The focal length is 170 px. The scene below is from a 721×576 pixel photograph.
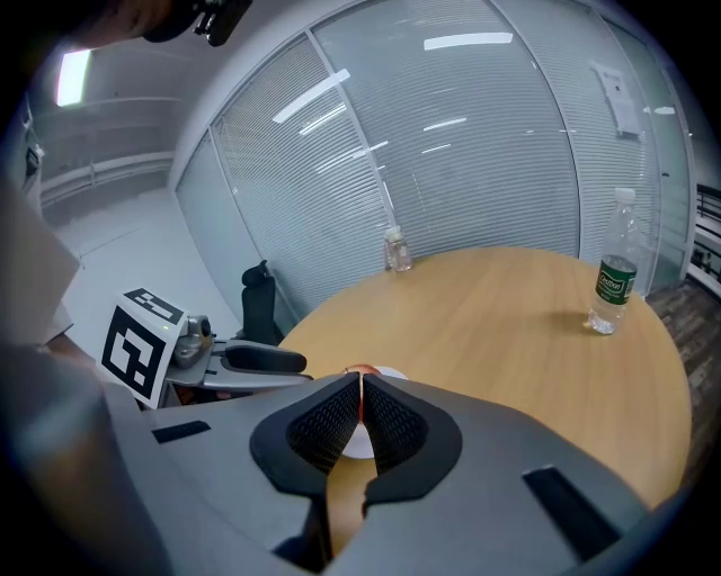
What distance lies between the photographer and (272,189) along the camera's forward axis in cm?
94.1

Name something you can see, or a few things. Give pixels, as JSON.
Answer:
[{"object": "plate", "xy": [390, 372]}]

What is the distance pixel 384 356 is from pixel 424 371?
8.6 cm

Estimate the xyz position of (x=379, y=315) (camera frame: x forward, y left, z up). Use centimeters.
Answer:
(45.7, -4.7, -7.4)

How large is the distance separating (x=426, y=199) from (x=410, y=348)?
724 mm

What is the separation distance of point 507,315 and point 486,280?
6.23 inches

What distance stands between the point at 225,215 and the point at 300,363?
1596 mm

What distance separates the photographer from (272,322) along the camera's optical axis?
1044mm

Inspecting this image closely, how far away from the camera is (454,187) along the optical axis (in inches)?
26.23

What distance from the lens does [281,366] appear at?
0.632 ft

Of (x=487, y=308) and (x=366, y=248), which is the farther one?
(x=366, y=248)

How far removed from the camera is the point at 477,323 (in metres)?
0.293

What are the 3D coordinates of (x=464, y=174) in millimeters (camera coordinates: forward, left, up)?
(625, -471, 522)

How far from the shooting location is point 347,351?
369mm

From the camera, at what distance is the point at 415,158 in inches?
26.11

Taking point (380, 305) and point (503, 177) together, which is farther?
point (503, 177)

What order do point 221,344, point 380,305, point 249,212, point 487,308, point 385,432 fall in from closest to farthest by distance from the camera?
point 385,432, point 221,344, point 487,308, point 380,305, point 249,212

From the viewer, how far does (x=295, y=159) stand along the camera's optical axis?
0.814 m
